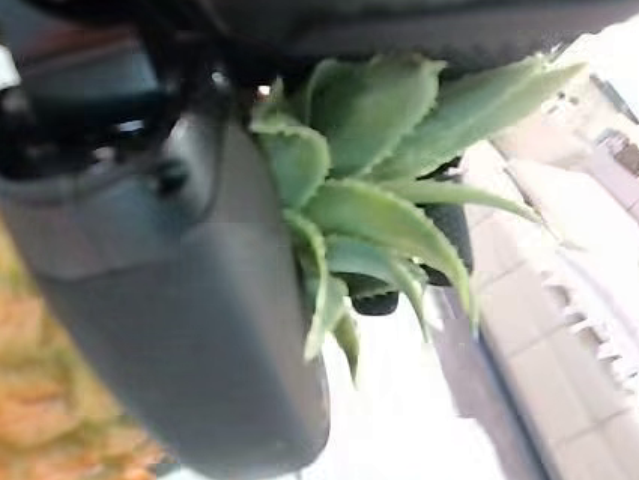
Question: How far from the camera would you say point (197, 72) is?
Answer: 62 mm.

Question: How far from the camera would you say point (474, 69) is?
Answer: 87 mm.

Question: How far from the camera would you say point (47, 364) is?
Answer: 101 mm.

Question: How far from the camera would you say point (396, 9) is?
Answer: 52 mm.

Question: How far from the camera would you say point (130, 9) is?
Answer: 55 mm.

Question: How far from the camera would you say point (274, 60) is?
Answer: 71 mm.

